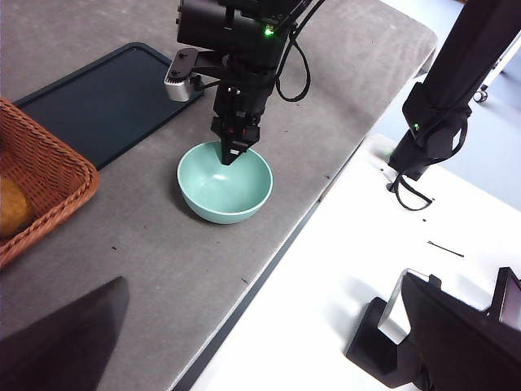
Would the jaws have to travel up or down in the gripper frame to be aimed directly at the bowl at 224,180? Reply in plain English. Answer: To aim directly at the bowl at 224,180, the end effector must shift, in its own frame, down.
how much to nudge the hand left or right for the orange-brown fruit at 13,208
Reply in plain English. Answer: The left-right offset of the orange-brown fruit at 13,208 with respect to the end effector is 10.3 inches left.
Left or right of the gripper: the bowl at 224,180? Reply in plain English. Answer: For alignment with the bowl at 224,180, the direction of travel is left.
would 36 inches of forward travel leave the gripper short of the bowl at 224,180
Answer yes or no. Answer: no
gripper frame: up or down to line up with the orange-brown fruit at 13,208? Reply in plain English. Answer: In the gripper frame, pointing straight at the orange-brown fruit at 13,208 requires the gripper to move down.
